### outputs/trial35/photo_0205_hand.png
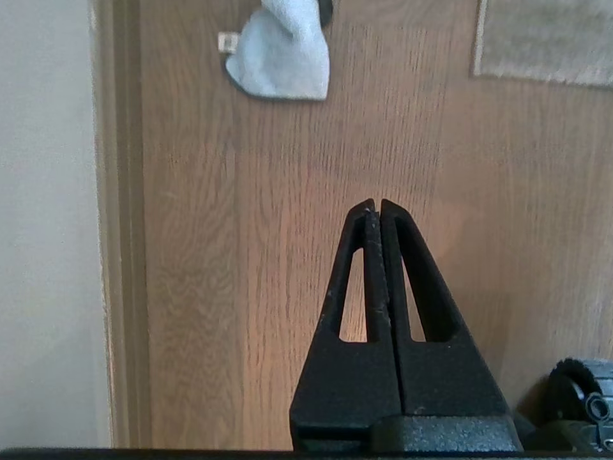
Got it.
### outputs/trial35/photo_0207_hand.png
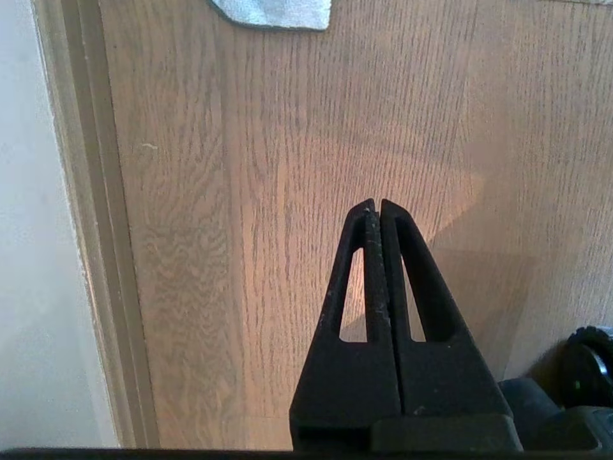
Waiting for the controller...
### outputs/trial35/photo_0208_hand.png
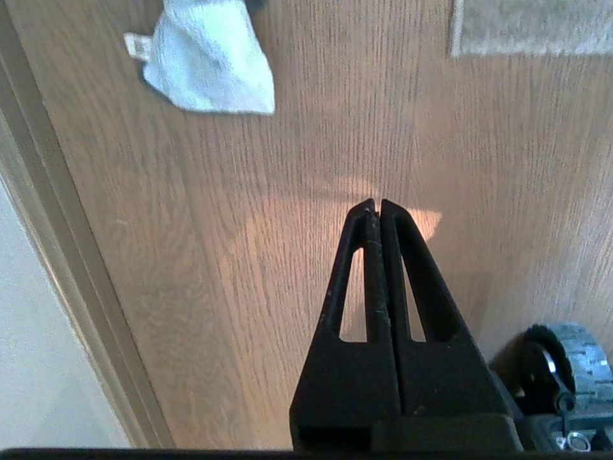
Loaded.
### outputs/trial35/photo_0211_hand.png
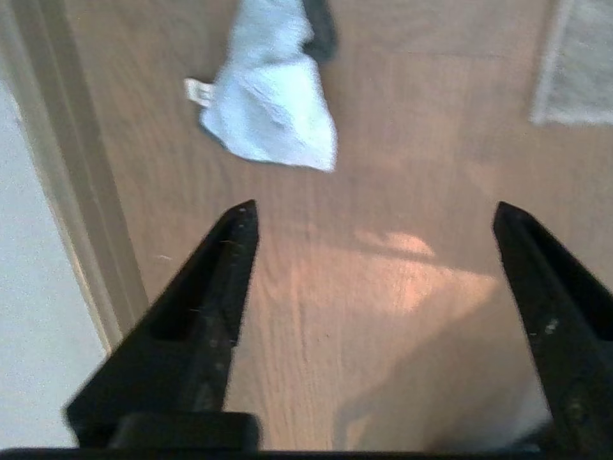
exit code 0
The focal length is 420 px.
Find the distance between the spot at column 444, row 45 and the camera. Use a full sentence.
The distance from the camera to the spot at column 444, row 45 is 33.4cm.

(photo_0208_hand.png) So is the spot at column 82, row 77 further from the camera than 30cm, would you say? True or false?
True.

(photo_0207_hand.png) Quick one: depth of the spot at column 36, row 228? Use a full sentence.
The spot at column 36, row 228 appears at a camera distance of 38.5cm.

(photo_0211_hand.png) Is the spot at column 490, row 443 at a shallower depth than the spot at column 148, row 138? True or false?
False.

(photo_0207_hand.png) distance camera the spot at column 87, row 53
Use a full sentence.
Measured from the camera, the spot at column 87, row 53 is 41.2cm away.

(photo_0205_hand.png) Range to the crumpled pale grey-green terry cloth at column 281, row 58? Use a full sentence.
The range from the camera to the crumpled pale grey-green terry cloth at column 281, row 58 is 45.6cm.

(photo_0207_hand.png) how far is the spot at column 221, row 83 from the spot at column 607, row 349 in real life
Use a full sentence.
The real-world distance between the spot at column 607, row 349 and the spot at column 221, row 83 is approximately 51.4cm.

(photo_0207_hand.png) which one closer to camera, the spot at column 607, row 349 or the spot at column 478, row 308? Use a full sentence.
Of the spot at column 607, row 349 and the spot at column 478, row 308, the one in front from the camera's view is the spot at column 607, row 349.

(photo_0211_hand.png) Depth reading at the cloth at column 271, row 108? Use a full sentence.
The scene depth at the cloth at column 271, row 108 is 29.2cm.

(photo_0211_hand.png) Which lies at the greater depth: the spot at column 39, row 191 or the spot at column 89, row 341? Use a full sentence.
Looking at the spot at column 39, row 191 and the spot at column 89, row 341, the one further back is the spot at column 89, row 341.

